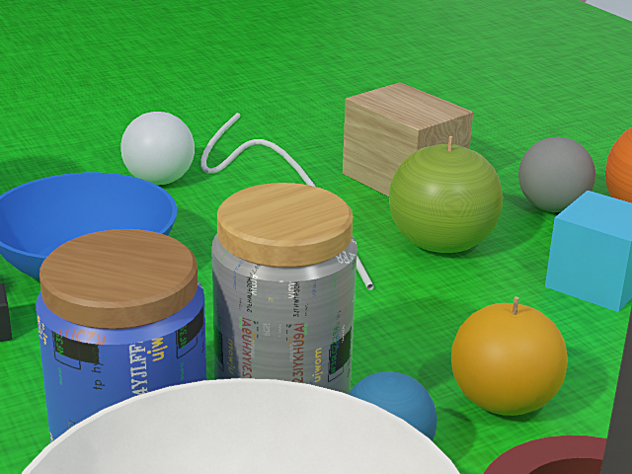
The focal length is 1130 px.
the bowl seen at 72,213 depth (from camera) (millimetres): 801
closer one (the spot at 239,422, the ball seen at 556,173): spot at 239,422
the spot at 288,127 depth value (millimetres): 992
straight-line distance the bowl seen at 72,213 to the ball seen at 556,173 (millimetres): 350
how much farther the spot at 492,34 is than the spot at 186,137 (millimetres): 379
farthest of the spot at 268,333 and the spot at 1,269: spot at 1,269
